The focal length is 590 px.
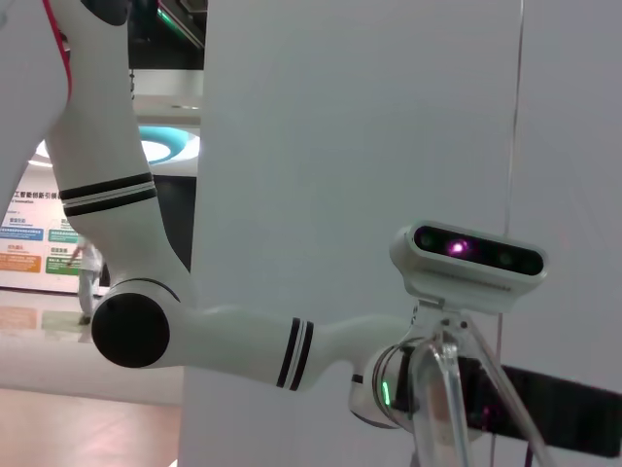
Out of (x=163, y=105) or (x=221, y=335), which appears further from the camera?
(x=163, y=105)

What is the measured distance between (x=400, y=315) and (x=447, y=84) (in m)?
0.30

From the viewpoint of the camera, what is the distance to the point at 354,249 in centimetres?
75.3

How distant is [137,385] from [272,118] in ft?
12.57

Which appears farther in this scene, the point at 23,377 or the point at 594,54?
the point at 23,377

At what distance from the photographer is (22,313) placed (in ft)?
15.70

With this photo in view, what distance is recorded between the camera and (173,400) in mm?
4122

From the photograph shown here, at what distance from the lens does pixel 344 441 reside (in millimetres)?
743

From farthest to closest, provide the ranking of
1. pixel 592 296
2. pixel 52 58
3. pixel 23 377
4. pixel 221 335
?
pixel 23 377
pixel 592 296
pixel 221 335
pixel 52 58

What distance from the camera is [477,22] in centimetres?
74.8

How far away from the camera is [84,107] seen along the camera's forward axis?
419 mm

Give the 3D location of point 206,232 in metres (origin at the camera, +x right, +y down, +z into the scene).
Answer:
(-0.148, -0.004, 0.783)

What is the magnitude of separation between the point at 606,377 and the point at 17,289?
5.21 m

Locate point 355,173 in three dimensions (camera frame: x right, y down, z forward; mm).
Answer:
(49, -80, 759)

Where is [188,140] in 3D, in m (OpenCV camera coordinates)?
(-1.130, -0.825, 5.147)

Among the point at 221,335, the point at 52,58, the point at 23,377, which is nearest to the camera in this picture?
the point at 52,58

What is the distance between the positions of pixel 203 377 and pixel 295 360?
34.0 cm

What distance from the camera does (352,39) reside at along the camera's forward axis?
2.521 ft

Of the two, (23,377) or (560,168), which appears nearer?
(560,168)

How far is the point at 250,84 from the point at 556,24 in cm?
39.2

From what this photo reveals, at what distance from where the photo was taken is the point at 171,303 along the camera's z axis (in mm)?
456

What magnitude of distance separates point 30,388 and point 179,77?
2.66m

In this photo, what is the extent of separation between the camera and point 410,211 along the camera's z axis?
0.74 meters
